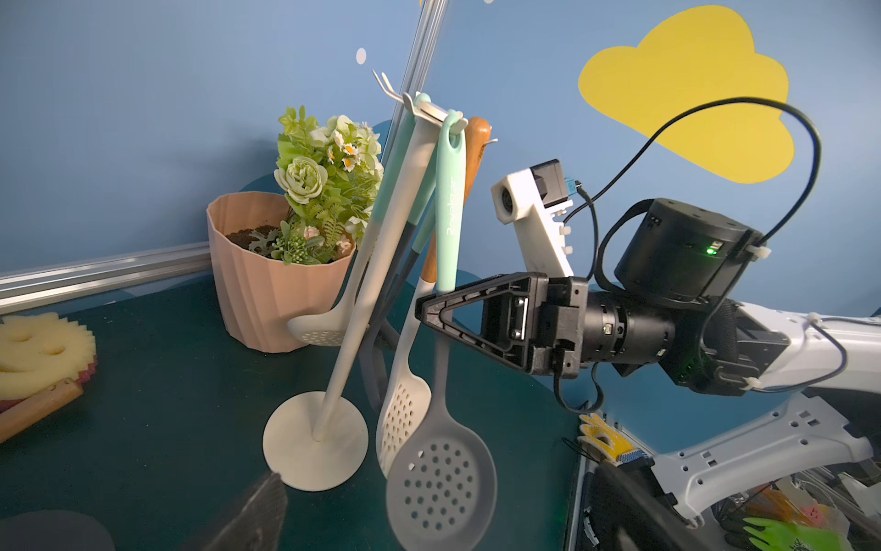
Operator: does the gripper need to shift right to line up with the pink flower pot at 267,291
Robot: No
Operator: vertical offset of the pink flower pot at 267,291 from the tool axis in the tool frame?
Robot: Move 8.6 cm down.
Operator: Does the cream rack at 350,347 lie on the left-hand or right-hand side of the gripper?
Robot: From what I can see, left.
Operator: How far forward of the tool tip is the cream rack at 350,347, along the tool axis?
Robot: About 21.1 cm, forward only.
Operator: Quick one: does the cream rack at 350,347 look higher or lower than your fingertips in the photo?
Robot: In the photo, the cream rack at 350,347 appears higher than the fingertips.
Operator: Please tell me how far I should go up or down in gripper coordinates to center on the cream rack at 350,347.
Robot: Go 10.4 cm down.
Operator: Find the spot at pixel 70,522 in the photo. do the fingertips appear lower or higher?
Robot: The fingertips are higher in the photo.
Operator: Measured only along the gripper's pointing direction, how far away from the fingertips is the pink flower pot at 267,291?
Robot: Roughly 30.5 cm ahead of the tips.
